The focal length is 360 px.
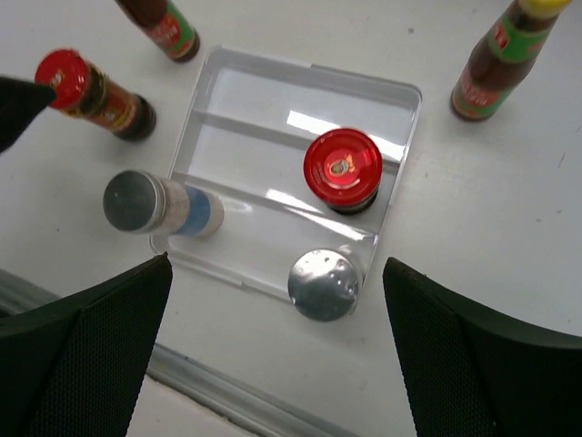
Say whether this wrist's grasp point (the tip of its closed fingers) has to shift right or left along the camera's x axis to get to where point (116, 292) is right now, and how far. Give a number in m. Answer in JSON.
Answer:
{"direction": "left", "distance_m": 0.045}

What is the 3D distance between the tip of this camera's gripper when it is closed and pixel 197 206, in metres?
0.26

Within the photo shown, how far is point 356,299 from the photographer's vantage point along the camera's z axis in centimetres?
27.7

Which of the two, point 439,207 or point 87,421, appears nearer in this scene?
point 87,421

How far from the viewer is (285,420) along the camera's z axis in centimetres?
43.4

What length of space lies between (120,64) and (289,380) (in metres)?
0.50

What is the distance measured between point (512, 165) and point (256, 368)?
1.262ft

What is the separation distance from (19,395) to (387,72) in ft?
1.51

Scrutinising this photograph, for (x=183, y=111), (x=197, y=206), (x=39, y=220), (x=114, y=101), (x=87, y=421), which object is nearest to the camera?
(x=87, y=421)

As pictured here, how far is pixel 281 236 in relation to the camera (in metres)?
0.45

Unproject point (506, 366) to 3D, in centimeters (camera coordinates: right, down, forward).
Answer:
(3.9, 2.6, 6.4)

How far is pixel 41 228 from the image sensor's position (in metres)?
0.53

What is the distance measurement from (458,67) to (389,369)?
14.25 inches

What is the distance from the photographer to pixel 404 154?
0.39 meters

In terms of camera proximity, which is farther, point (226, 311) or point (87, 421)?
point (226, 311)

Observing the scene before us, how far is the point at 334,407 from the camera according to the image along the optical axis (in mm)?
421

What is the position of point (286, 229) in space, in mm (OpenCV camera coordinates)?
(-5, 7, 444)

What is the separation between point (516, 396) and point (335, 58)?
18.03 inches

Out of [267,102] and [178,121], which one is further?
[178,121]

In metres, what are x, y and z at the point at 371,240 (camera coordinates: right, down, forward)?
(0.095, 0.020, 0.422)

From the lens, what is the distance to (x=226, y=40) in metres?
0.49

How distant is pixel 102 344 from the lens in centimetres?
9.6

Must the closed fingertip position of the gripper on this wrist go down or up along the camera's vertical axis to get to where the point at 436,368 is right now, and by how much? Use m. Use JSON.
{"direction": "down", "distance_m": 0.022}

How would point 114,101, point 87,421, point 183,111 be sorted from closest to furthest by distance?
point 87,421 < point 114,101 < point 183,111

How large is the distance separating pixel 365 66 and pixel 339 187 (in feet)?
0.74

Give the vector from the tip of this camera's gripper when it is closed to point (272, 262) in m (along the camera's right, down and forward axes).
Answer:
(-0.017, 0.031, 0.296)

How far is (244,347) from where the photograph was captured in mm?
450
